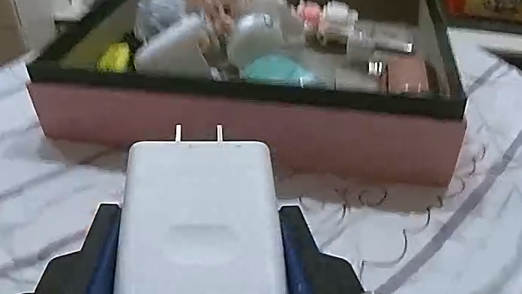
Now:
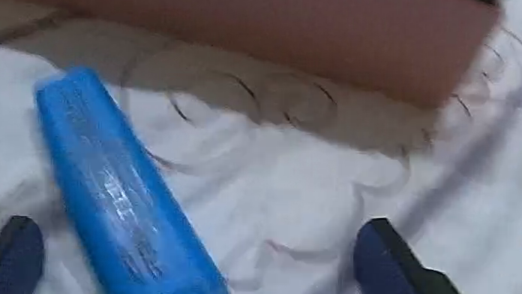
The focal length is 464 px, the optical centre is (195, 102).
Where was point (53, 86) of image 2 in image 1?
hidden
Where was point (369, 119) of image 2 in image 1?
[405, 197]
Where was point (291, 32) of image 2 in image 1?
[356, 158]
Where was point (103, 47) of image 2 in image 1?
hidden
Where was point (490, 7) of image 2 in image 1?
[463, 123]
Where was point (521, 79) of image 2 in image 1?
[498, 154]
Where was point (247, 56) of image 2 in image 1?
[333, 175]
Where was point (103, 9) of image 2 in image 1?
hidden
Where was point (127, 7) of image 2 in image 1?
hidden
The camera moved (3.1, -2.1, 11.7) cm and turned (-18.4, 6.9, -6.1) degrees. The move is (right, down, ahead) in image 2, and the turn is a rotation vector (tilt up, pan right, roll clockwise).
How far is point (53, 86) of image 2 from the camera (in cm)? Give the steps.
Same point in image 1: hidden, so can't triangulate
Depth ≈ 12.6 cm
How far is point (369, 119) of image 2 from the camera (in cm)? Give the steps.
Same point in image 1: (405, 197)
Lens distortion: too large to triangulate
Depth ≈ 13.7 cm
